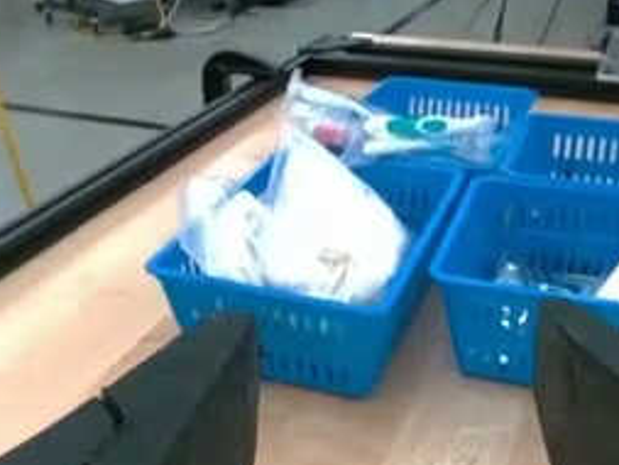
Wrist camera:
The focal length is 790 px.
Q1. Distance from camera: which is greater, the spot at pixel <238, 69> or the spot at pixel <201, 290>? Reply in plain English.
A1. The spot at pixel <238, 69> is the farther one.

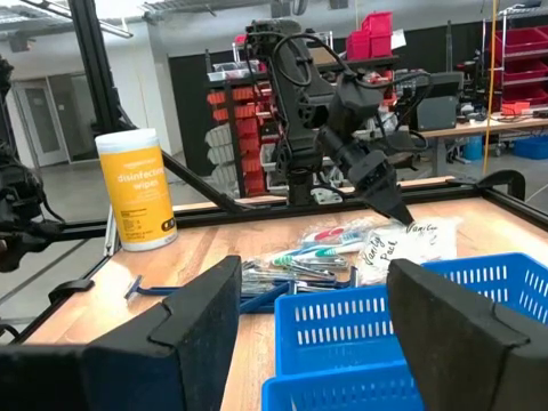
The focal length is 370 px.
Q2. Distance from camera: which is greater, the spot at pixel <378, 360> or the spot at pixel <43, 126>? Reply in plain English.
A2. The spot at pixel <43, 126> is the farther one.

